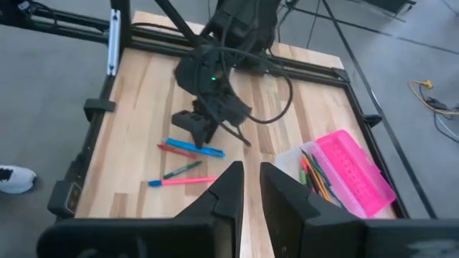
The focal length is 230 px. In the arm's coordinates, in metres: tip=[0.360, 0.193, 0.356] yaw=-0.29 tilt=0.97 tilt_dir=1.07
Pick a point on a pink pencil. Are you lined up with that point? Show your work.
Pink pencil: at (156, 183)
Spot straight below the gripper: (176, 251)
Error right in the image ≈ -0.052 m
Error up in the image ≈ 0.119 m
Image right, in the arm's axes = (cos(yaw), sin(yaw)) = (cos(-0.29), sin(-0.29)) = (0.958, -0.286)
Image up, in the arm's axes = (-sin(yaw), cos(yaw)) = (0.286, 0.958)
Move = error right × image right + error up × image up = -0.052 × (0.958, -0.286) + 0.119 × (0.286, 0.958) = (-0.016, 0.129) m
New position = tip + move = (0.360, 0.193) + (-0.016, 0.129) = (0.344, 0.322) m
Distance to move = √((-0.016)² + 0.129²) = 0.130 m
Lined up (within 0.02 m)? 0.130 ≥ 0.02, so no
